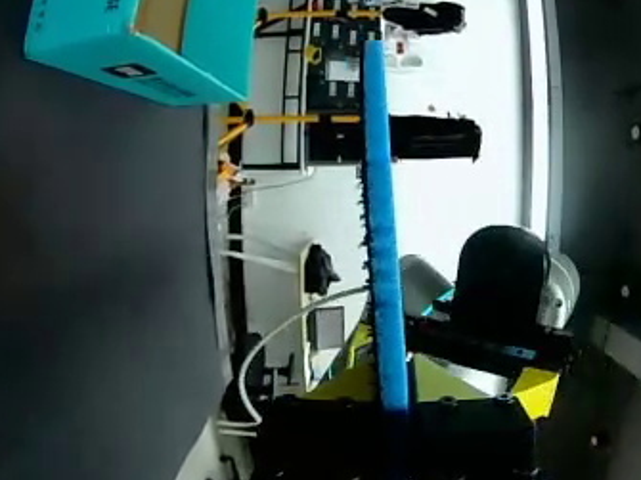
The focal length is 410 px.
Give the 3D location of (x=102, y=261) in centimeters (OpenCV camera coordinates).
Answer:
(-31.4, 3.6, 51.7)

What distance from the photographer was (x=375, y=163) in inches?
3.82

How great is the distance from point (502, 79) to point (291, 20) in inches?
74.04

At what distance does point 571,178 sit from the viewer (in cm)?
269.8

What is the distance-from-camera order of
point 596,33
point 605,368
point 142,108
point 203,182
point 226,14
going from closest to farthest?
point 142,108 → point 226,14 → point 203,182 → point 596,33 → point 605,368

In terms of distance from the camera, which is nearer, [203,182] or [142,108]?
[142,108]

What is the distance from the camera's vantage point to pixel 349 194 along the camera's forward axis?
3.165 meters

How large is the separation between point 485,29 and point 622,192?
1.847 m

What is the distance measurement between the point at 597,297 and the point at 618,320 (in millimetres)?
382

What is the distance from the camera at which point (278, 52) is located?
3088 mm

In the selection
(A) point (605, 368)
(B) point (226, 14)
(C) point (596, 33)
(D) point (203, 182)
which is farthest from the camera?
(A) point (605, 368)

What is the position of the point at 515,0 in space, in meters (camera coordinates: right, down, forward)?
(1.688, -2.173, 2.874)

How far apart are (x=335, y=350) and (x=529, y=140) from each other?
2.392 m

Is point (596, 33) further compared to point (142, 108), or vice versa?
point (596, 33)

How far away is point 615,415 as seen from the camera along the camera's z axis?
100.71 inches

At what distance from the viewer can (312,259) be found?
2.903 meters

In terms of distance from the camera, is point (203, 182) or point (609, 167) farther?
point (609, 167)

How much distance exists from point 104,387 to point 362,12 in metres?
2.663

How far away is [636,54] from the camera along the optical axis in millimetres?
2189

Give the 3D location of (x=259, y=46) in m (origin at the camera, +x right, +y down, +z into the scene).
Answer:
(-0.571, -1.587, 3.099)

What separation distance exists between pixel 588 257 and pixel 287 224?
2.461m

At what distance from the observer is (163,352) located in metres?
0.697

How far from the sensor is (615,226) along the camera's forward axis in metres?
2.650
